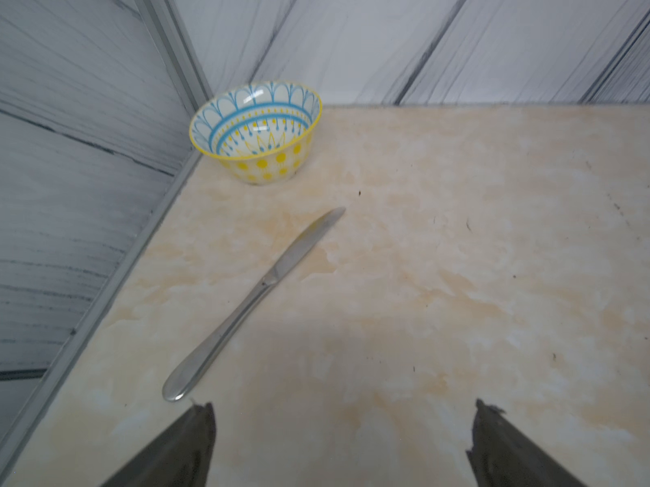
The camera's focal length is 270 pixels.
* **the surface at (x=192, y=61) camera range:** 34 centimetres.
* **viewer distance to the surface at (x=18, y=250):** 22 centimetres.
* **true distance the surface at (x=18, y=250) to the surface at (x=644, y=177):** 53 centimetres.
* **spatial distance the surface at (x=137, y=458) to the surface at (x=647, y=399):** 24 centimetres.
